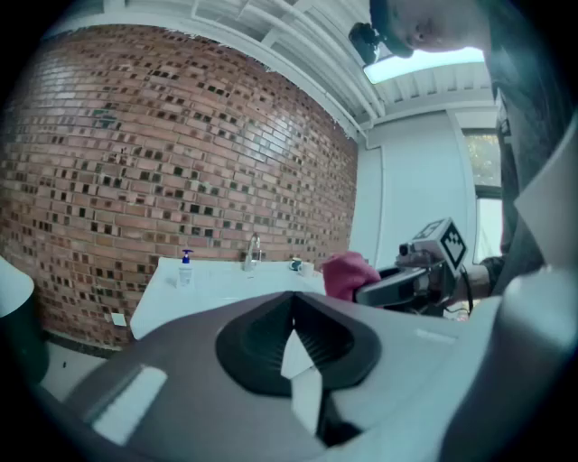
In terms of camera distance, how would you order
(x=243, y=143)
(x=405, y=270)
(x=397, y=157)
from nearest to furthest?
(x=405, y=270), (x=243, y=143), (x=397, y=157)

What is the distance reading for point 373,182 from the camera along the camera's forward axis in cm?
156.8

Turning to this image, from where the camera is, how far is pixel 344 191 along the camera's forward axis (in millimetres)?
1548

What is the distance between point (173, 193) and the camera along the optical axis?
1.941 ft

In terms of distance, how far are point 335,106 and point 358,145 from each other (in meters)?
0.66

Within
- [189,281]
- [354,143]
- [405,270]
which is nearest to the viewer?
[405,270]

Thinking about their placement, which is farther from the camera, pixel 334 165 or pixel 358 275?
pixel 334 165

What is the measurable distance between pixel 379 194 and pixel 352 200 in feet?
1.16

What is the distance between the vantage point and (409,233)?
1194mm

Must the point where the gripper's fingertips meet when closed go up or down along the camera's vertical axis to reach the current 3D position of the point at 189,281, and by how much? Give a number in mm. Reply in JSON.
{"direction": "down", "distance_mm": 176}

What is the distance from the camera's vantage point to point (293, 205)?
1097mm

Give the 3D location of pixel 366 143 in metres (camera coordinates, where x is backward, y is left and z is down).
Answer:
(-1.643, -1.109, -1.197)

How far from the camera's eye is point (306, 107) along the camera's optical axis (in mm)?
1091

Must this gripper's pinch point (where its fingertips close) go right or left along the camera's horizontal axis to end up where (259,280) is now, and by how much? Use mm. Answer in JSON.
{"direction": "left", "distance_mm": 181}

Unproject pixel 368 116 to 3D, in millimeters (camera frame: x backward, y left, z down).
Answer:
(-1494, -1154, -1597)

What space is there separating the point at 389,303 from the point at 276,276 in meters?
0.78

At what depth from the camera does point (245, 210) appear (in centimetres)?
85.4

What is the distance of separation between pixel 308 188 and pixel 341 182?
0.58 metres

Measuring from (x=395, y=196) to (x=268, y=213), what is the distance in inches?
57.15

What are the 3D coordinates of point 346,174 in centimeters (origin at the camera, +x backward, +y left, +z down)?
(-156.0, -70.5, -64.6)

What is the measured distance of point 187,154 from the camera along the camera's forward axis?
0.61m

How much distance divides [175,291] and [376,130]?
8.589 feet

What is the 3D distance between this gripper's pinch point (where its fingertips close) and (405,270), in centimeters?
16.9

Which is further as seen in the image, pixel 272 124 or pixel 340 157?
pixel 340 157

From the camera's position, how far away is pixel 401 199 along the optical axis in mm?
1287

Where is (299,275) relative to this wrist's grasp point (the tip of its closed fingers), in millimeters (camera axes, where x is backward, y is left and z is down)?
(-837, -65, 299)

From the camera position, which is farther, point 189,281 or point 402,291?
point 189,281
